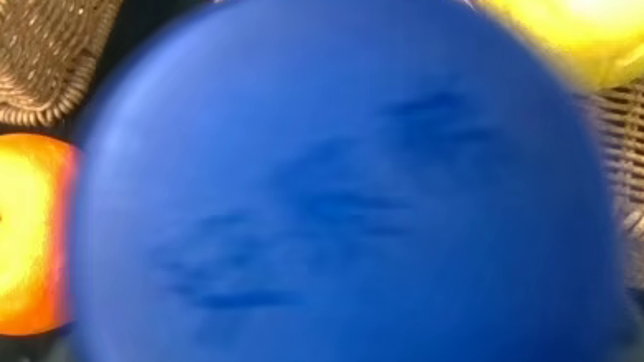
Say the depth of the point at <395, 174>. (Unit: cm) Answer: 5.8 cm
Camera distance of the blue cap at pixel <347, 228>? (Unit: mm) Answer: 57 mm
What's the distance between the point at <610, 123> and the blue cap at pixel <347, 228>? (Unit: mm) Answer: 205 mm
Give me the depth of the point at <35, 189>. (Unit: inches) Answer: 7.1 in
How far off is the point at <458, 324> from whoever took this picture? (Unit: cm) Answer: 5.4 cm
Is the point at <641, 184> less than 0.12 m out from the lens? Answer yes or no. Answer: no
